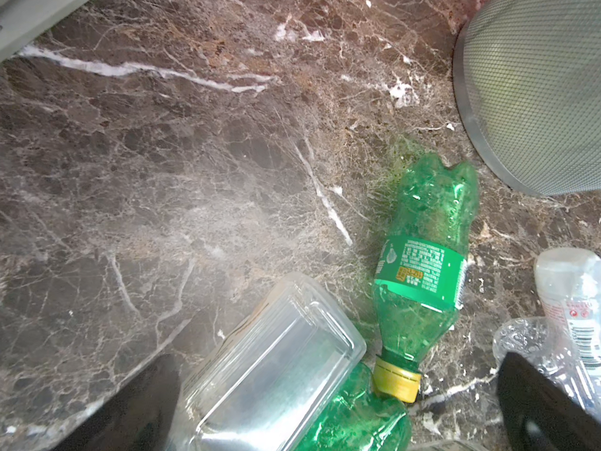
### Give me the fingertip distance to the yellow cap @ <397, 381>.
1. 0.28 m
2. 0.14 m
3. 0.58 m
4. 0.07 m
2.

